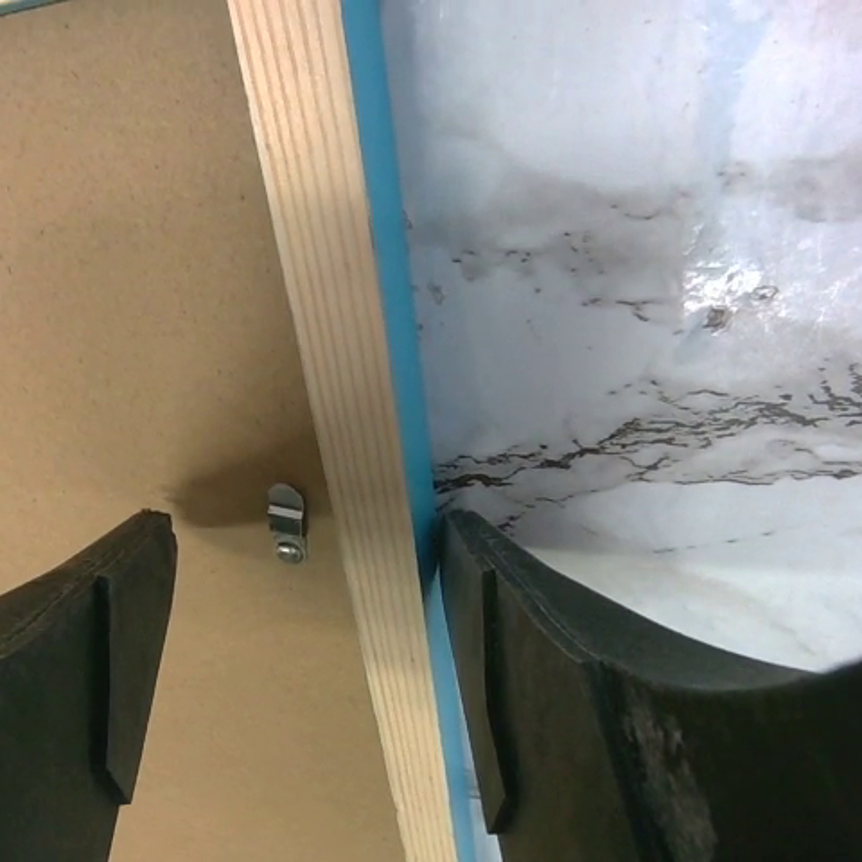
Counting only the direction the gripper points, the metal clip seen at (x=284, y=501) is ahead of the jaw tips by 0.008m.
